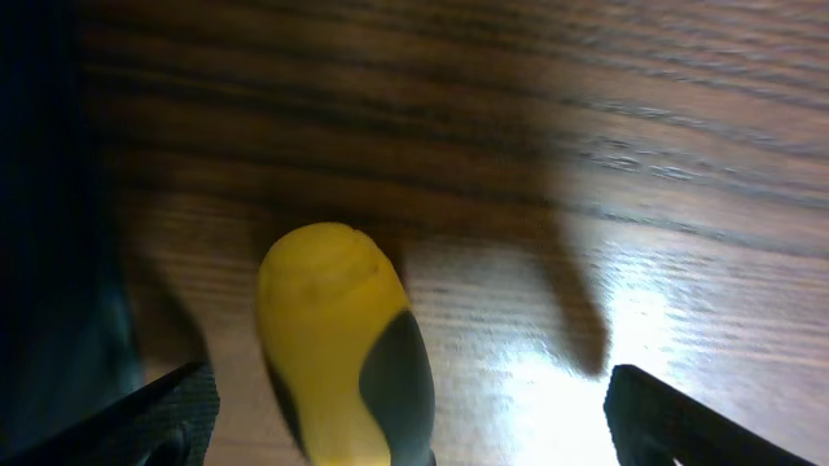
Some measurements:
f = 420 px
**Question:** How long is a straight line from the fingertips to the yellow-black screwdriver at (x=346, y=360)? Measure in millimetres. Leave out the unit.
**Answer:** 34

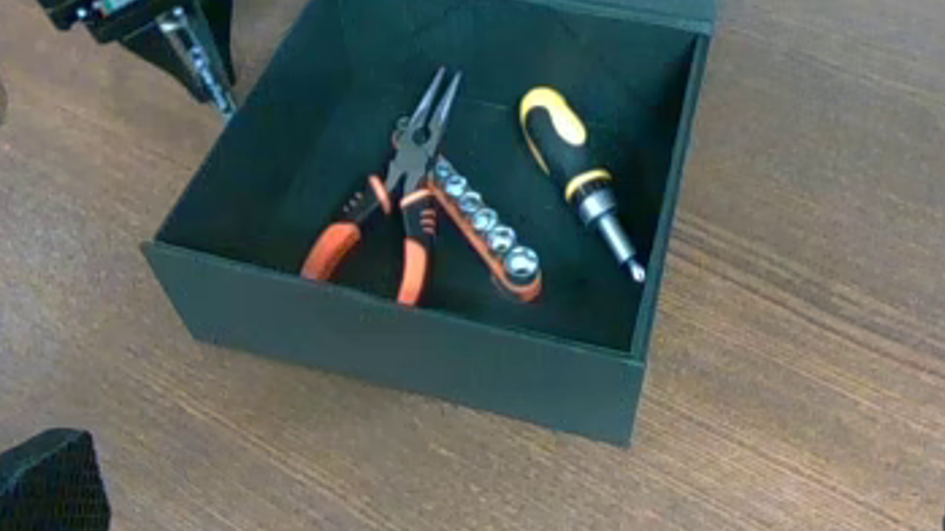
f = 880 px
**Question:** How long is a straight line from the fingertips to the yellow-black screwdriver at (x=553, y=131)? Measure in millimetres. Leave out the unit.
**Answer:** 361

